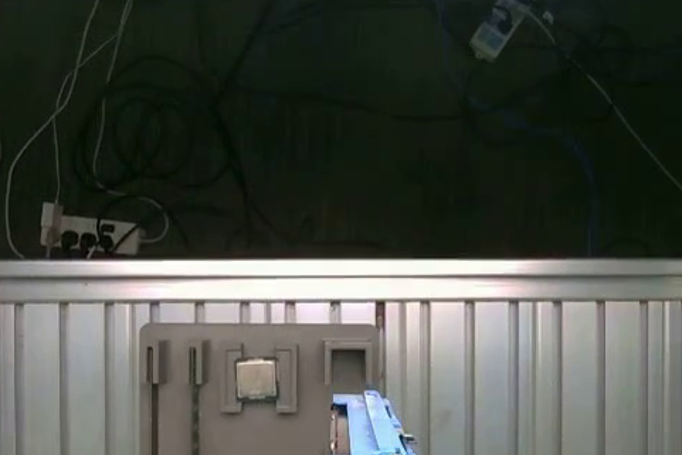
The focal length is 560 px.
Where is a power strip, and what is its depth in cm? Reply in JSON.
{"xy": [91, 236], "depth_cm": 127.1}
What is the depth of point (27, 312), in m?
0.487
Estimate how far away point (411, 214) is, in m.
1.315
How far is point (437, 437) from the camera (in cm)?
49.7
